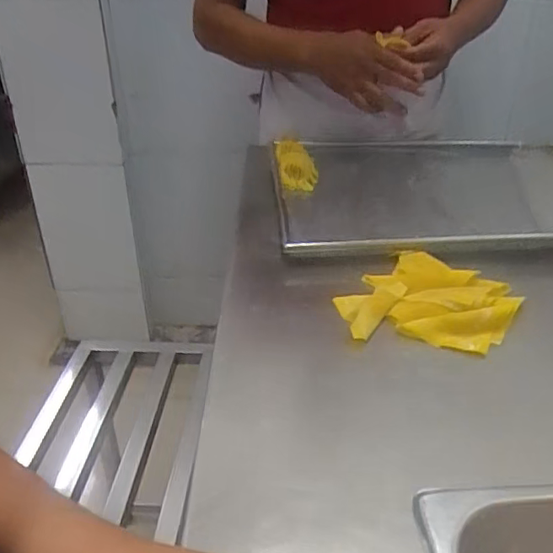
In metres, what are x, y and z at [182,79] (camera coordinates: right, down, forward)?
(-0.197, -0.413, 1.191)

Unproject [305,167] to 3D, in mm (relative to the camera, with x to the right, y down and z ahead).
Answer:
(46, -172, 895)

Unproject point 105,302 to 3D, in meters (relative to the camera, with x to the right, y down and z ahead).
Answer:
(-0.491, 0.074, 1.632)

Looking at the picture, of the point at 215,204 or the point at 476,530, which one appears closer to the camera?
the point at 476,530

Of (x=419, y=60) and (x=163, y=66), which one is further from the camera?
(x=163, y=66)

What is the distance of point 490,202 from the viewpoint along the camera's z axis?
42.14 inches

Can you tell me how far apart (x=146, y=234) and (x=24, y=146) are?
413 mm

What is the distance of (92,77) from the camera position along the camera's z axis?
1.34m

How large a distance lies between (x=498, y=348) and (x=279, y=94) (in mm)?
677

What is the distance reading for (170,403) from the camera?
104.1cm

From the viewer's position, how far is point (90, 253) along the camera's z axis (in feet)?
5.19

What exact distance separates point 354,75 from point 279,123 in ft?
1.21

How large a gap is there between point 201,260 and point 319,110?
72.9cm

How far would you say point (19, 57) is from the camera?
139.2 centimetres

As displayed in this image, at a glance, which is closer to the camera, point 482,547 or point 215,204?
point 482,547

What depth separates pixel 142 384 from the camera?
1050 millimetres

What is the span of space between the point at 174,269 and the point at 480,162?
38.53 inches

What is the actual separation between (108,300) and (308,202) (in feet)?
3.09

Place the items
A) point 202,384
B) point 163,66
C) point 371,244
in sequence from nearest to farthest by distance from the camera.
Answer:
point 371,244, point 202,384, point 163,66

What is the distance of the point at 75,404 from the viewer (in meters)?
1.09

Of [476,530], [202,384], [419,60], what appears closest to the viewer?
[476,530]

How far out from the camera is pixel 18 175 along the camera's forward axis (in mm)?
2426

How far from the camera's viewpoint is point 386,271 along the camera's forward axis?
27.15 inches
